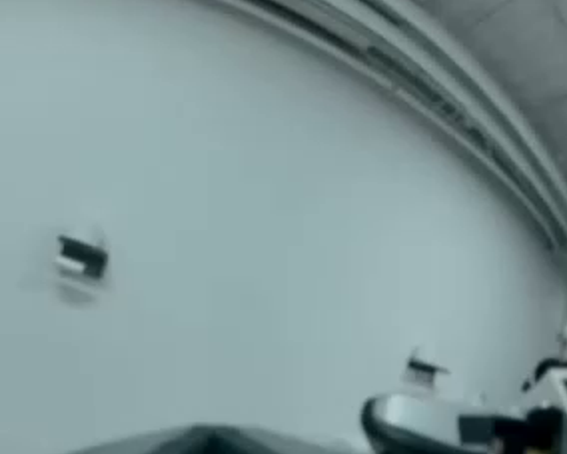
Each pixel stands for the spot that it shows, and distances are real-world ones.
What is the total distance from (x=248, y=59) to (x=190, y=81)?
35.1 cm

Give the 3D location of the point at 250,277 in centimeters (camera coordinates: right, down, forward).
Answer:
(-12.8, 19.9, 119.1)

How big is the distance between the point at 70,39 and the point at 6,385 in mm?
1500

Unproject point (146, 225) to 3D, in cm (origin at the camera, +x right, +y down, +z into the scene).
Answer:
(-50.7, -1.8, 105.4)

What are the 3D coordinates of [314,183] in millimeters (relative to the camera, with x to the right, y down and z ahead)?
(145, -205, 1442)

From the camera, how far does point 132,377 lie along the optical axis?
89.3 cm

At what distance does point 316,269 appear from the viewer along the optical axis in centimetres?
133.9

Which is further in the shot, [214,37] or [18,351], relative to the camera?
[214,37]

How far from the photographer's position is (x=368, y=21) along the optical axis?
1469 millimetres

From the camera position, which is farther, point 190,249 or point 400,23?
point 400,23

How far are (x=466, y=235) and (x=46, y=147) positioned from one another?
236.3cm

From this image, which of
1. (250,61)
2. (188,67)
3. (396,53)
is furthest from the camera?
(396,53)

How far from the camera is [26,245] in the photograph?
32.65 inches

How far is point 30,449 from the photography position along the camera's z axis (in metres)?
0.639

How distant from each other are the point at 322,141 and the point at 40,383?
5.284 ft

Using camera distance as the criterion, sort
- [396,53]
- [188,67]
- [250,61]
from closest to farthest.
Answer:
[188,67] → [250,61] → [396,53]

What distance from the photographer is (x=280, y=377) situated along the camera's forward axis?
1.151m

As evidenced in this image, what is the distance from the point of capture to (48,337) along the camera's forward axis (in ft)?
2.593

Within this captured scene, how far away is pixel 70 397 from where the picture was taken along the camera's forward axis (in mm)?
770

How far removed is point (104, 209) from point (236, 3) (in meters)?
1.247

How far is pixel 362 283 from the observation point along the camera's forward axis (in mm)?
1441

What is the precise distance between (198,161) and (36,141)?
26.13 inches

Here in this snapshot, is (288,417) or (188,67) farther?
(188,67)
